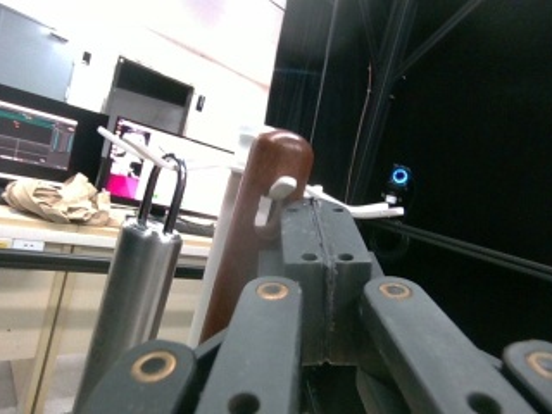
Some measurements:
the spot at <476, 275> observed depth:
121 centimeters
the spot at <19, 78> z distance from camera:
339 centimeters
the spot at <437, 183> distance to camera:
137 centimeters
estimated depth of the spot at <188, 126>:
450 centimeters
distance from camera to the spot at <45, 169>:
145 centimeters
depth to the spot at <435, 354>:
6 centimeters
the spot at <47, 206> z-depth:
119 centimeters
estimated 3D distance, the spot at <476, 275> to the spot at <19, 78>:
395 centimeters
